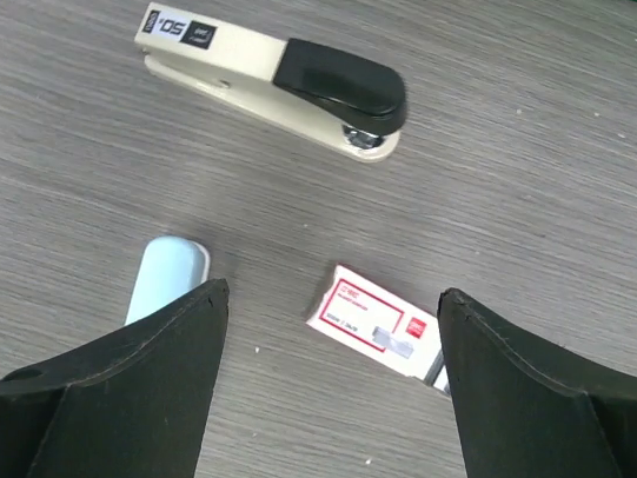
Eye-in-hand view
- the spot at (445,345) depth value: 14 centimeters
- the spot at (426,373) → the spot at (310,407) length: 7 centimeters
- farthest of the spot at (20,377) and the spot at (317,307): the spot at (317,307)
- camera depth of the spot at (310,407): 27 centimeters
